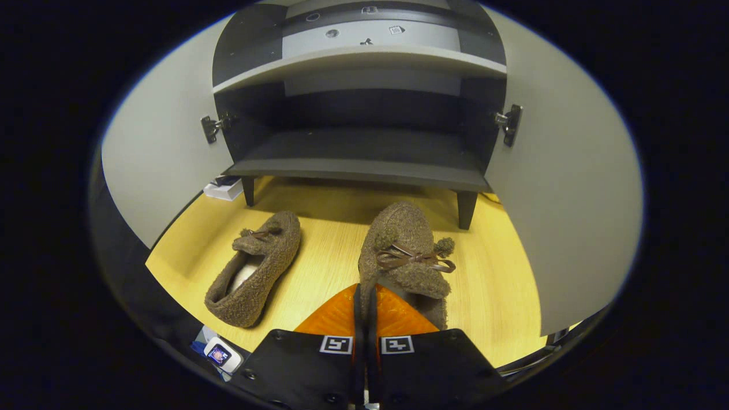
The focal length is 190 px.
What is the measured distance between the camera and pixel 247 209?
1.183ft

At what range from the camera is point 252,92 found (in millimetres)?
292

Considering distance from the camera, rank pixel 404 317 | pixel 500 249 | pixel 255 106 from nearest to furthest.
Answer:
pixel 404 317 < pixel 500 249 < pixel 255 106

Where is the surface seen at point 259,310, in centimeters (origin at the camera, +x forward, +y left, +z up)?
(16.9, 13.3, -15.0)

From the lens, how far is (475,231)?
0.303m

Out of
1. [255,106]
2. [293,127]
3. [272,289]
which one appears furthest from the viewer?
[293,127]

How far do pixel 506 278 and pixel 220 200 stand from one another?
26.40 inches

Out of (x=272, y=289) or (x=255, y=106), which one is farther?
(x=255, y=106)

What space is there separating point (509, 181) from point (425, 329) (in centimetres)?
20.3

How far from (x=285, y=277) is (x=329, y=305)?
0.173 metres

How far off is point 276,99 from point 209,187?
0.340 metres

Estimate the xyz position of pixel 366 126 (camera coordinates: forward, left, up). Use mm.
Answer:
(420, -6, 222)

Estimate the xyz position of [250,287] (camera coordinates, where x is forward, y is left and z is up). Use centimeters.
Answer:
(16.5, 13.4, -10.9)

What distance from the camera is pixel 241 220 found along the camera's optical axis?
13.22 inches

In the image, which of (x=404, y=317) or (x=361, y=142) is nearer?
(x=404, y=317)

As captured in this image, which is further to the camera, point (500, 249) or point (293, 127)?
point (293, 127)

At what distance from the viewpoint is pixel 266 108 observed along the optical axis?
361mm

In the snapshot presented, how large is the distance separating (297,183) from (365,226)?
0.753 ft

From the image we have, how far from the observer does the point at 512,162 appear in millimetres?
160

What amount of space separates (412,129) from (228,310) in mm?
497

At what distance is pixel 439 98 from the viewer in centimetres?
34.7

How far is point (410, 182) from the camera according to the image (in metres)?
0.234

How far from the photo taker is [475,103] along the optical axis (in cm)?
24.7
